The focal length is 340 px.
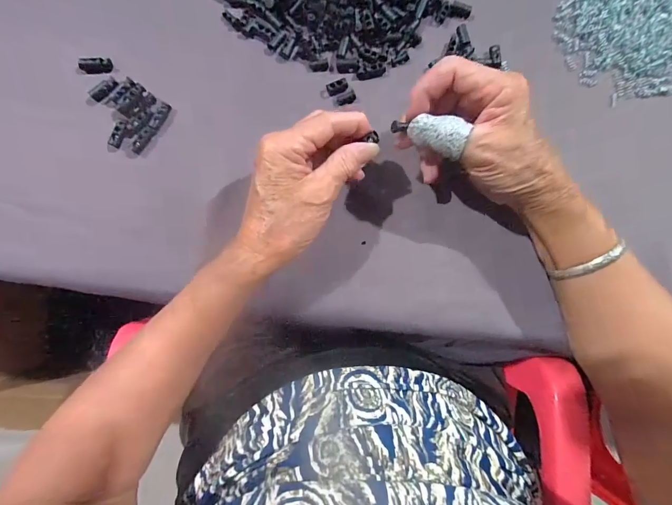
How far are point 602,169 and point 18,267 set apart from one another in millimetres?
858

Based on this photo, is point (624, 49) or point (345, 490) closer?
point (345, 490)

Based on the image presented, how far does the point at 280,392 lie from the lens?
0.298 m

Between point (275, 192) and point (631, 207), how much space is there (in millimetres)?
440

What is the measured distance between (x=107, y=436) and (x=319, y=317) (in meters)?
0.171

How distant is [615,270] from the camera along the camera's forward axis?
26.6 centimetres

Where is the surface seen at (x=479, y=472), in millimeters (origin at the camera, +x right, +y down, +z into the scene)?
(108, 166, 260)

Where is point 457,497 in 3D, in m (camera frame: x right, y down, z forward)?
(0.078, 0.157, 0.221)

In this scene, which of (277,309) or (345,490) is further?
(277,309)

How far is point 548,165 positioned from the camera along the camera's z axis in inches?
9.09

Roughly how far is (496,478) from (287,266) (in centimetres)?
23.8

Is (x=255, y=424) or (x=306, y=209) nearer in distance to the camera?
(x=306, y=209)

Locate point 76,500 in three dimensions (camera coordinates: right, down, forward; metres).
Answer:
(-0.160, 0.153, 0.213)

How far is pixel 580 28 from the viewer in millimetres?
324

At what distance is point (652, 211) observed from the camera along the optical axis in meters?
0.393

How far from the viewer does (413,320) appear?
1.000 ft

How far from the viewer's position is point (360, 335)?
0.361 metres

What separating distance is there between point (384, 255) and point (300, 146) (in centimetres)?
12.0

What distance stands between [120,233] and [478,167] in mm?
549

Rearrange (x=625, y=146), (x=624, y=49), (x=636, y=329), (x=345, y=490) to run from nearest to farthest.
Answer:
1. (x=345, y=490)
2. (x=636, y=329)
3. (x=624, y=49)
4. (x=625, y=146)

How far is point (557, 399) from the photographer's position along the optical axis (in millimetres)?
329

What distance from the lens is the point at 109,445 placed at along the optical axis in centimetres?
22.6

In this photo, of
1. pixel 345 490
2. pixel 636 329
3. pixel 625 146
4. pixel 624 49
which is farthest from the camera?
pixel 625 146
